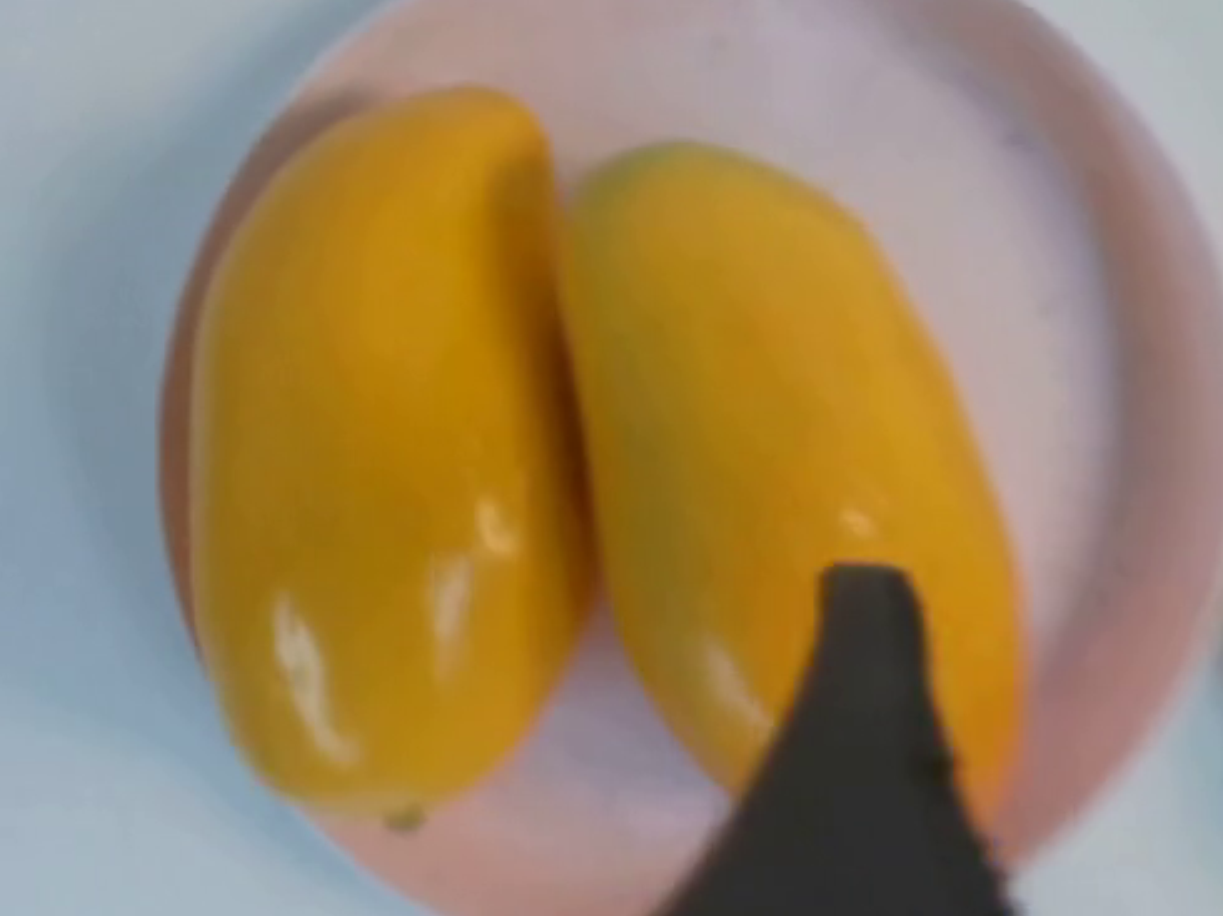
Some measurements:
For my lab report, what is the width of the fruit located at (385, 515)? Use a full sentence.
For the fruit located at (385, 515), the width is 6.0 cm.
How long does the fruit located at (385, 515) measure from end to end? Use a full sentence.
Taking its longest dimension, the fruit located at (385, 515) measures about 11.3 cm.
What's the length of the vector from the pink plate located at (822, 46) to the fruit located at (385, 515)? Use a full sentence.
The straight-line distance between the pink plate located at (822, 46) and the fruit located at (385, 515) is 11.4 cm.
Which is further off, the fruit located at (385, 515) or the pink plate? Use a full sentence.
Of the two, the fruit located at (385, 515) and the pink plate, the farther is the pink plate.
